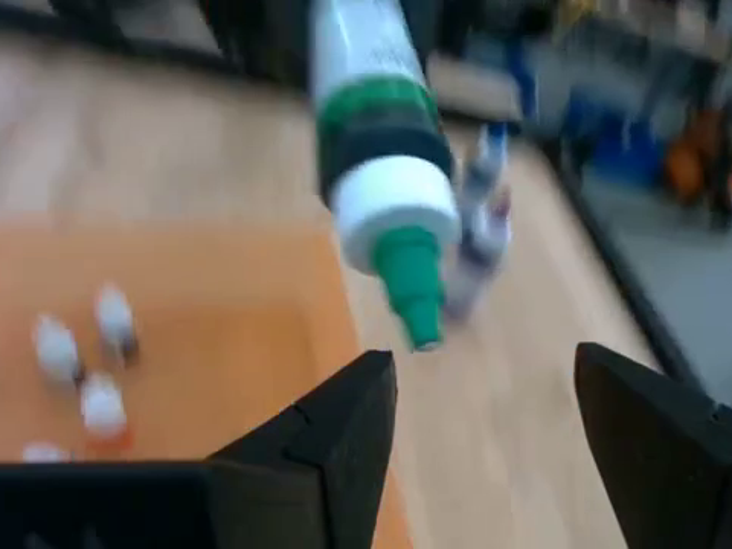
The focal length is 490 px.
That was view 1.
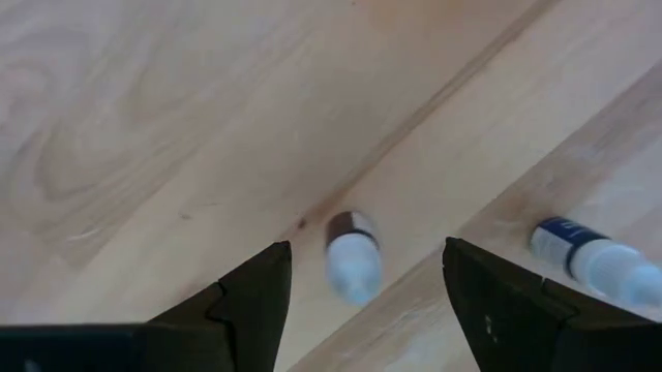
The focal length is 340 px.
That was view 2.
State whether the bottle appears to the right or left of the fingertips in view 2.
right
